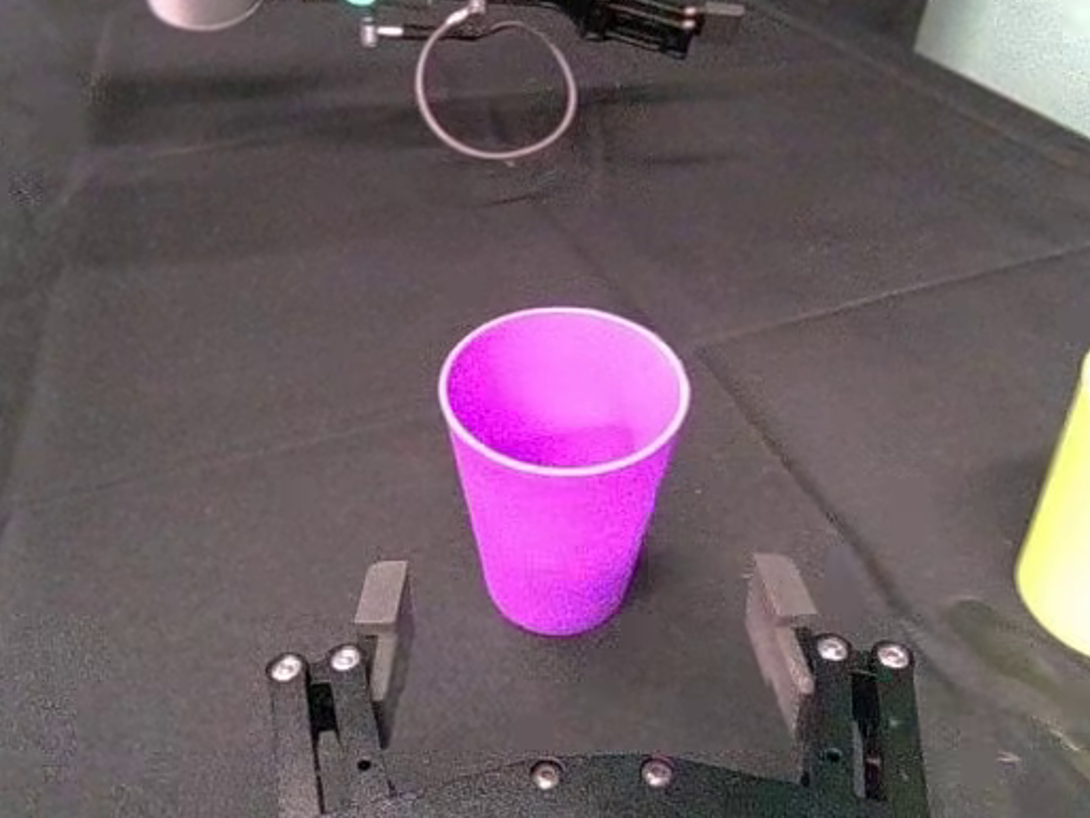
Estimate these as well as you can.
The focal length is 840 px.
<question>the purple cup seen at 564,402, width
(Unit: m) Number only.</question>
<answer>0.05</answer>
